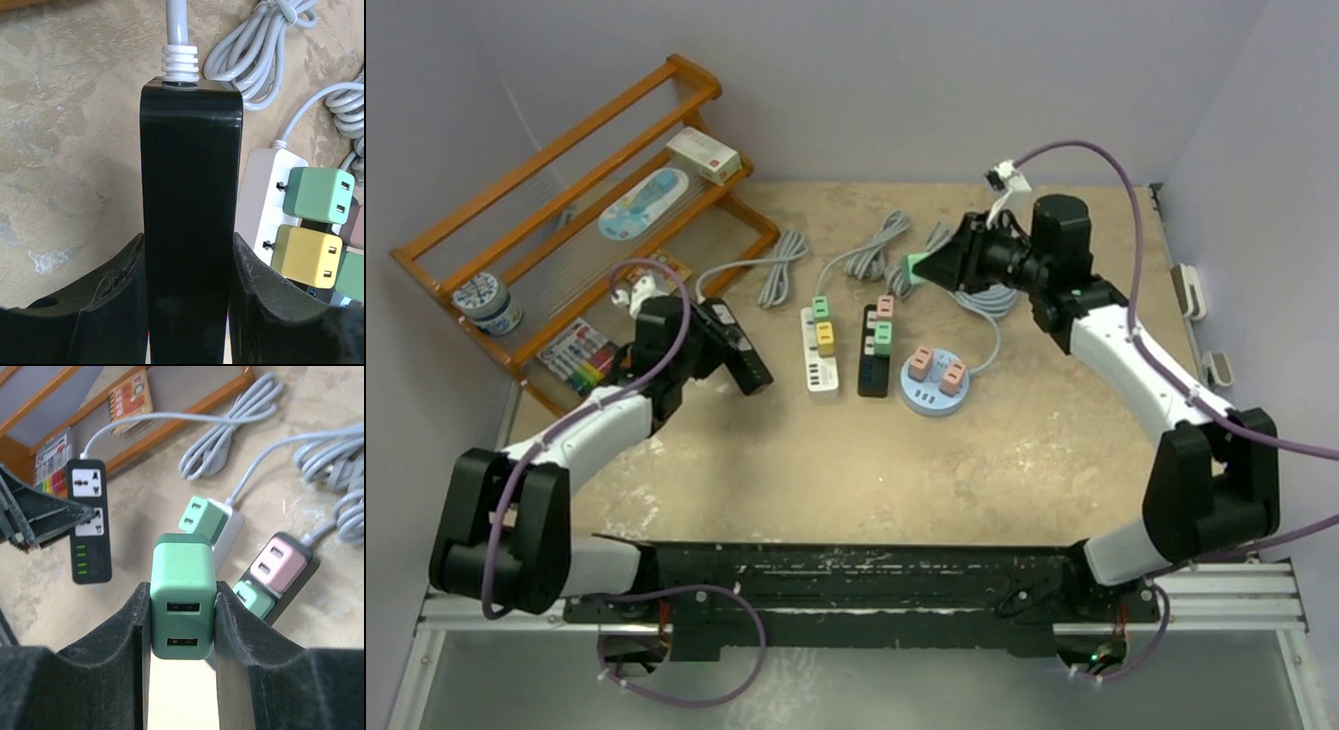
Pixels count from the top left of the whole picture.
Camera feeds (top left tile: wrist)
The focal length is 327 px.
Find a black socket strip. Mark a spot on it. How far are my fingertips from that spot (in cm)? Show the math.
Where the fingertips would meet: pixel (191, 240), depth ≈ 14.8 cm
Black socket strip: pixel (192, 190), depth ≈ 10.3 cm
Forward = object depth - fingertip depth = 10.3 - 14.8 = -4.5 cm
Right of the fingertips ≈ 0.2 cm
Down from the fingertips ≈ -2.3 cm
Total distance = √(forward² + right² + down²) = √((-4.5)² + 0.2² + (-2.3)²) = 5.1 cm
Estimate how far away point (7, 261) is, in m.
0.18
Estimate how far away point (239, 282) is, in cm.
9.5
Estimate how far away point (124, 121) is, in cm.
21.4
